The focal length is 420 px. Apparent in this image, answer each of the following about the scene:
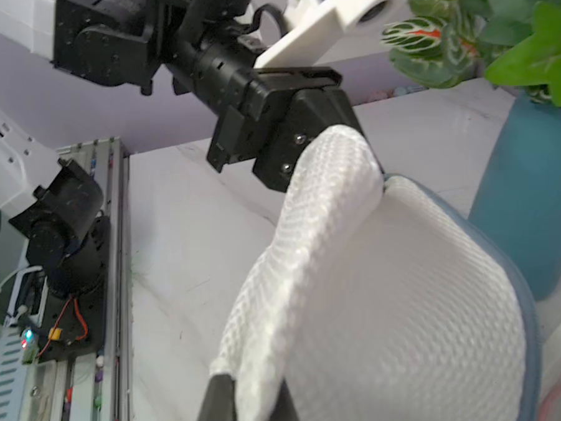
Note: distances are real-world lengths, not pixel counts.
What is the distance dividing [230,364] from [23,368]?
46.4 centimetres

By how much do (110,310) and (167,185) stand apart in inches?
8.67

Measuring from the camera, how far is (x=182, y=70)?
299 millimetres

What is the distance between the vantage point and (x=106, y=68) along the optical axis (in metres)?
0.294

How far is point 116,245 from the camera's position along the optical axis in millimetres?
572

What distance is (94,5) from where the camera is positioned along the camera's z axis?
276 millimetres

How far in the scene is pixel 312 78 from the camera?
10.75 inches

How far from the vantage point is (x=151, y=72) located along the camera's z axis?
29.8cm

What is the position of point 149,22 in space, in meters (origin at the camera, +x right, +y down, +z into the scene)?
(-0.095, -0.127, 0.283)

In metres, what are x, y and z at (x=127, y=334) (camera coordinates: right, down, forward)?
(-0.175, 0.128, 0.478)

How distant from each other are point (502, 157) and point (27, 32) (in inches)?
16.90

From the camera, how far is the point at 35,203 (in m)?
0.405

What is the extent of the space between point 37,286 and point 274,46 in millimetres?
452

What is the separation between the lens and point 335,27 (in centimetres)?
23.2

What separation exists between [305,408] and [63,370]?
43.1 centimetres

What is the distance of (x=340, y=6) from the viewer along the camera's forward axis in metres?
0.216

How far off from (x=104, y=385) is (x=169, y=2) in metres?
0.361

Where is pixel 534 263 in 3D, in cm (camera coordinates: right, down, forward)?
(25.1, 4.5, 45.3)
